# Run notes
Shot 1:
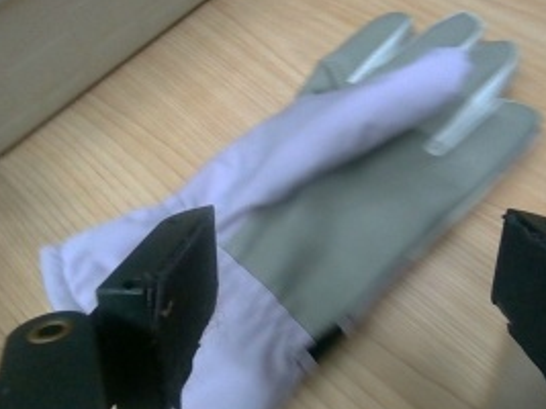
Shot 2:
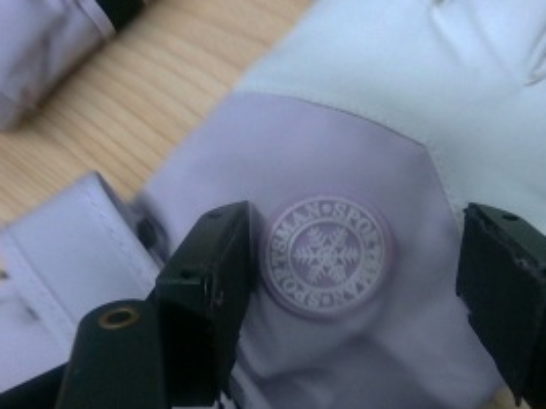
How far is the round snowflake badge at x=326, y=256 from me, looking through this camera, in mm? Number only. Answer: 102
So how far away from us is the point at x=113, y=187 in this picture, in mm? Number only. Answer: 158
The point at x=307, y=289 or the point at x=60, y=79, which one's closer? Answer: point at x=307, y=289
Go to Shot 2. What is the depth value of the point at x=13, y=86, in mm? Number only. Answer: 149
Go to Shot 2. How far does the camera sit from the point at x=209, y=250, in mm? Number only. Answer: 76
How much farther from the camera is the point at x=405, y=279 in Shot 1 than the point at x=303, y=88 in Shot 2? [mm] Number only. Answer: 85
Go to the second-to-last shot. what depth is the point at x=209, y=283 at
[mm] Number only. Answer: 97
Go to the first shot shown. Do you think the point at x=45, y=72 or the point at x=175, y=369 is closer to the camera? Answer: point at x=175, y=369
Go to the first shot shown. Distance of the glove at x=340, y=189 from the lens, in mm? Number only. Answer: 193
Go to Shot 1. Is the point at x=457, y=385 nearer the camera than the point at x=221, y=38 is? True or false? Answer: True
